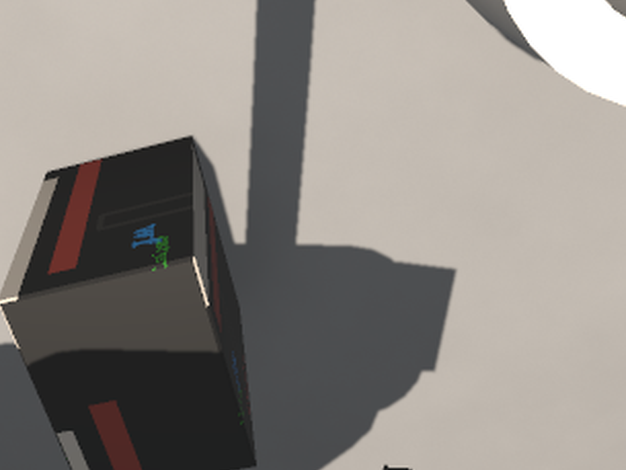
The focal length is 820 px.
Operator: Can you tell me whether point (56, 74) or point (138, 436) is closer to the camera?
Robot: Going with point (138, 436).
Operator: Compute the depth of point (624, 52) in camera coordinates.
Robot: Roughly 20.2 centimeters from the viewpoint.
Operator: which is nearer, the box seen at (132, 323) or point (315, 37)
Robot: The box seen at (132, 323).
